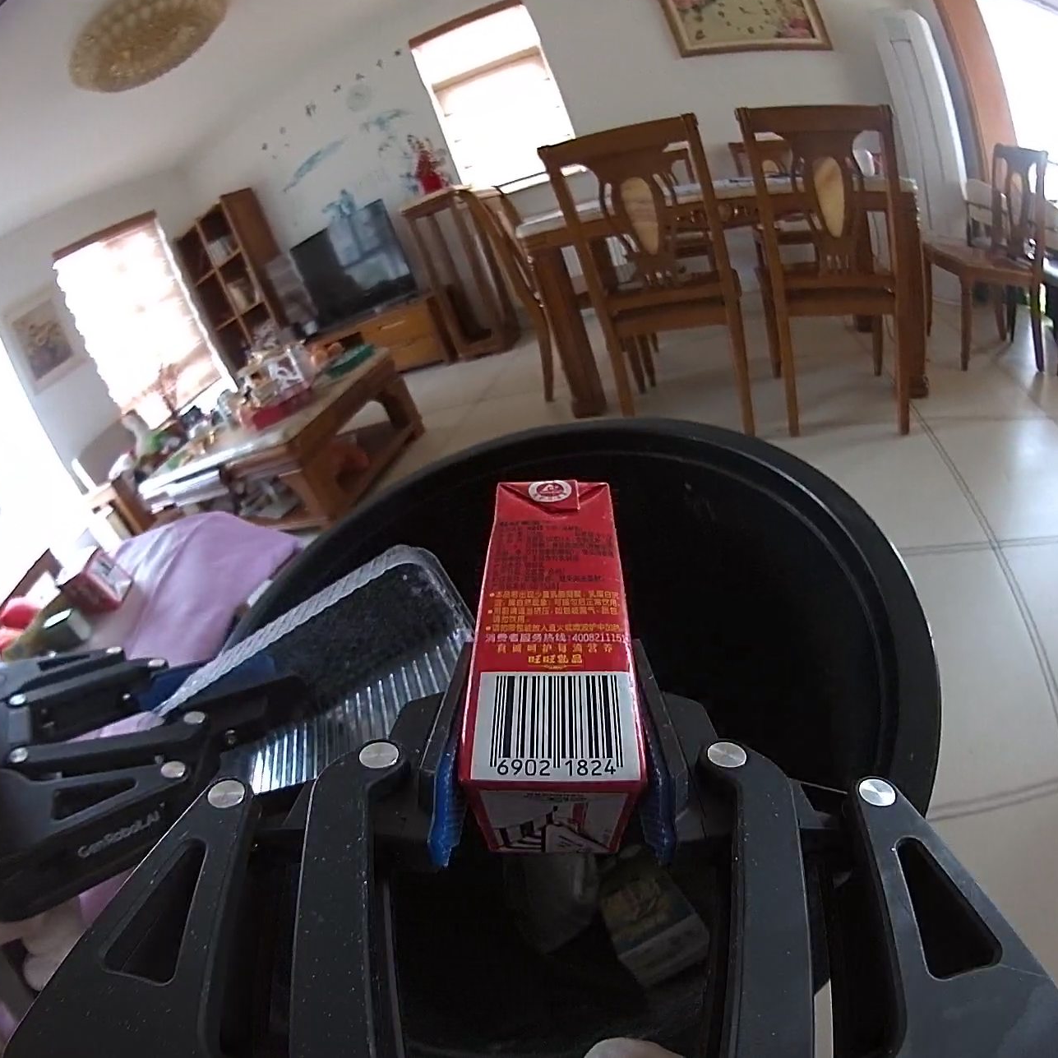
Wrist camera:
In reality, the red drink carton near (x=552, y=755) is 30 mm wide.
